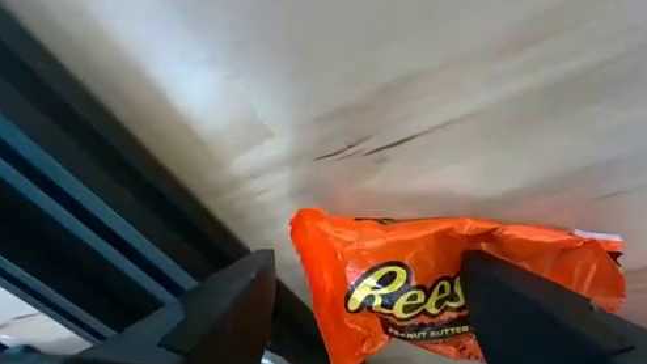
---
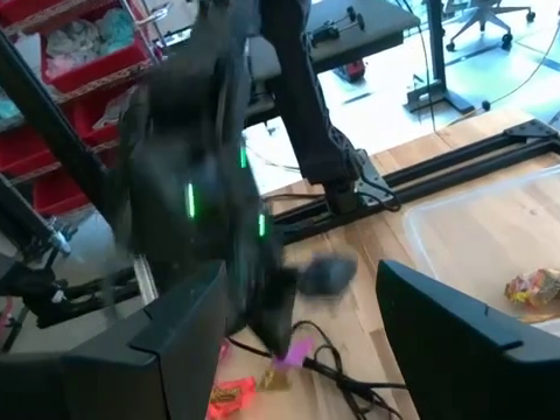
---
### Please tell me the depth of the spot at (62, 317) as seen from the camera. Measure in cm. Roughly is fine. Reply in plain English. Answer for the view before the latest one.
The camera is separated from the spot at (62, 317) by 15cm.

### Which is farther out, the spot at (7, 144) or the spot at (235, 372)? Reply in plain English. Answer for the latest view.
Comparing the spot at (7, 144) with the spot at (235, 372), the object at greater depth is the spot at (7, 144).

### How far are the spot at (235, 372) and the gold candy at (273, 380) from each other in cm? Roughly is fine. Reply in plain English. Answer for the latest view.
The actual distance between the spot at (235, 372) and the gold candy at (273, 380) is close to 6cm.

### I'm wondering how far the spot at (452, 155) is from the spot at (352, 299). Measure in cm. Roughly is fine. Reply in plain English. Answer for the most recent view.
distance from the spot at (352, 299) to the spot at (452, 155) is roughly 36cm

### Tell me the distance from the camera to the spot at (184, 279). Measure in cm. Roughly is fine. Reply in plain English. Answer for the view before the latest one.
The spot at (184, 279) lies at roughly 11cm from the camera.

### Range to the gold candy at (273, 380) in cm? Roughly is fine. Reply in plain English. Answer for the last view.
The distance from the camera to the gold candy at (273, 380) is 50cm.

